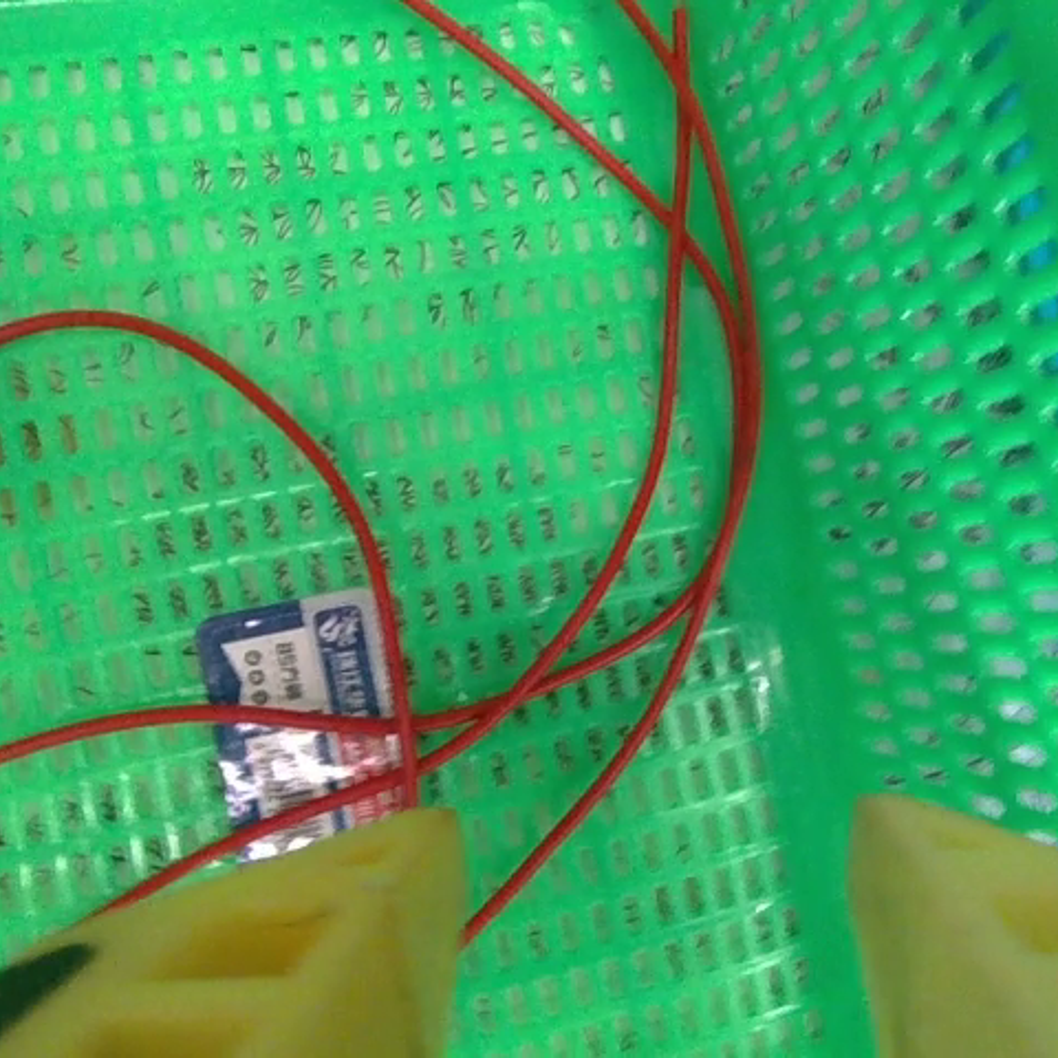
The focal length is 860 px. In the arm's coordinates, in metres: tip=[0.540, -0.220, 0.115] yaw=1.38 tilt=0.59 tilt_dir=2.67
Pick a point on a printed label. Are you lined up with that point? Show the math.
Printed label: pixel (305, 706)
Going straight down, the gripper lands at: (578, 743)
Error right in the image ~ -0.053 m
Error up in the image ~ 0.010 m
Image right, in the arm's axes = (cos(yaw), sin(yaw)) = (cos(1.38), sin(1.38)) = (0.190, 0.982)
Image up, in the arm's axes = (-sin(yaw), cos(yaw)) = (-0.982, 0.190)
Move = error right * image right + error up * image up = -0.053 * (0.190, 0.982) + 0.010 * (-0.982, 0.190) = (-0.020, -0.050) m
Target = tip + move = (0.540, -0.220) + (-0.020, -0.050) = (0.520, -0.270) m
Distance to move = sqrt((-0.020)**2 + (-0.050)**2) = 0.054 m
Lined up (within 0.02 m)? 0.054 >= 0.02, so no
